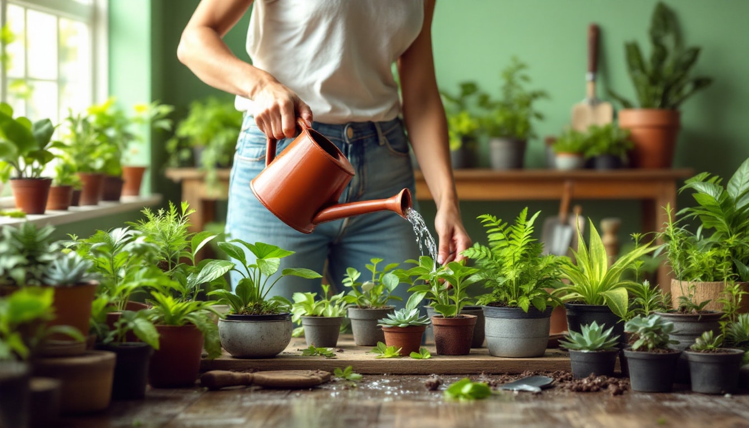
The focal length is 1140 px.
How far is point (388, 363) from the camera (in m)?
1.933
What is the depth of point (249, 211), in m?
2.275
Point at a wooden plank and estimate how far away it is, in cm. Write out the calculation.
Position in the image: (389, 365)
Opposite edges: (200, 362), (569, 365)
Size in the image = √((569 - 200)² + (365 - 362)²) = 369 px
Real size ≈ 62.4 cm
Depth = focal length × real size / size in the image = 1140 × 62.4 / 369 = 192.8 cm
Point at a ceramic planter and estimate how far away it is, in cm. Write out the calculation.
Position in the image: (81, 380)
Opposite edges: (34, 368), (111, 388)
Size in the image = √((111 - 34)² + (388 - 368)²) = 80 px
Real size ≈ 11.4 cm
Depth = focal length × real size / size in the image = 1140 × 11.4 / 80 = 162.4 cm
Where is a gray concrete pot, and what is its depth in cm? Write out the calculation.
Position in the image: (255, 335)
Opposite edges: (219, 336), (291, 332)
Size in the image = √((291 - 219)² + (336 - 332)²) = 72 px
Real size ≈ 12.1 cm
Depth = focal length × real size / size in the image = 1140 × 12.1 / 72 = 191.6 cm
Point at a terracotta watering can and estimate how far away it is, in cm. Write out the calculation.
Position in the image: (314, 184)
Opposite edges: (263, 170), (408, 208)
Size in the image = √((408 - 263)² + (208 - 170)²) = 150 px
Real size ≈ 26.0 cm
Depth = focal length × real size / size in the image = 1140 × 26.0 / 150 = 197.6 cm
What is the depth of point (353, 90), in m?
2.304
